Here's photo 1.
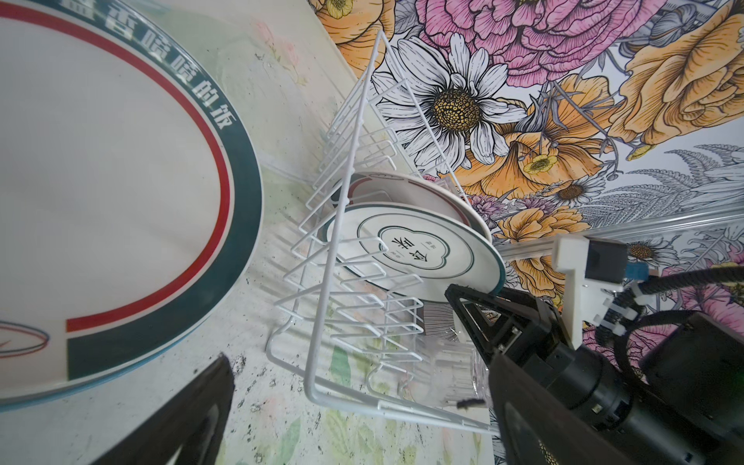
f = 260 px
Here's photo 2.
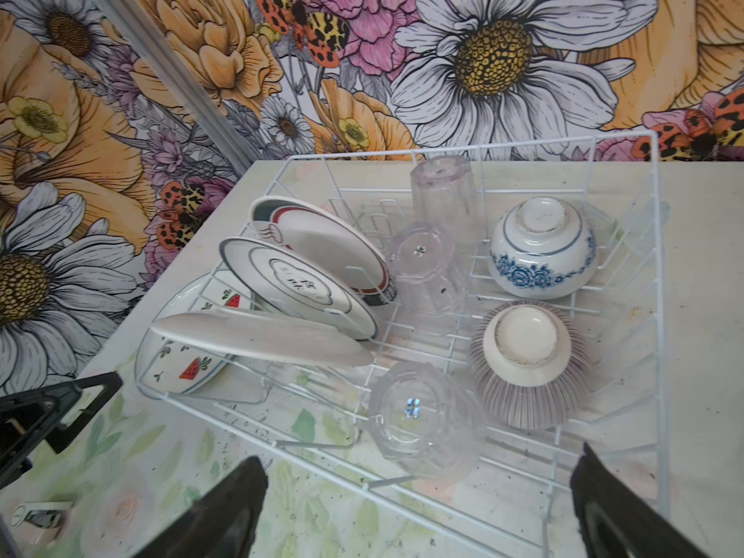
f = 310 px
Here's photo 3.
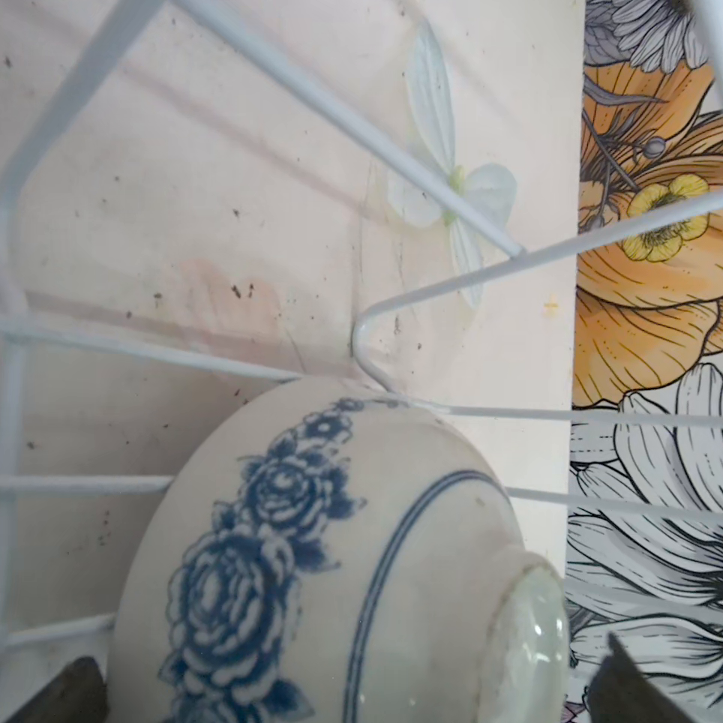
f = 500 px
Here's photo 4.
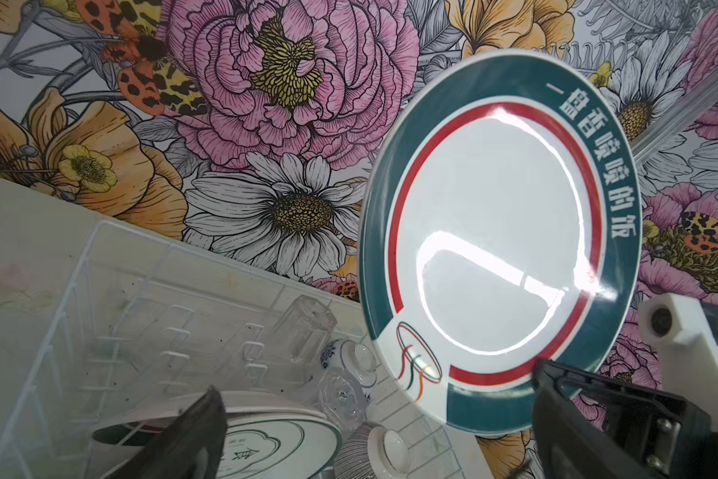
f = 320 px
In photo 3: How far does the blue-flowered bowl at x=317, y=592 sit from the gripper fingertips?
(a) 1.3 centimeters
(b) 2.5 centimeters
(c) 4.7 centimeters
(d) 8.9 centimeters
b

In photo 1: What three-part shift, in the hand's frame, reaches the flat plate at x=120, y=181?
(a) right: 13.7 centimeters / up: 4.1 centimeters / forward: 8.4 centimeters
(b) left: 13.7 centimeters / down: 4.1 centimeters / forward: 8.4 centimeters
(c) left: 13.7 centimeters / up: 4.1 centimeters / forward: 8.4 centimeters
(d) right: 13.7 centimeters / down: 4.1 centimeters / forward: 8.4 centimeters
c

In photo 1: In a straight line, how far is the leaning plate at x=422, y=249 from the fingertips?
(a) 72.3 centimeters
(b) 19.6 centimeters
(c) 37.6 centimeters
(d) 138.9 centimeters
b

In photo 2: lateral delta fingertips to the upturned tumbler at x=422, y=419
Right: 0.6 centimeters.

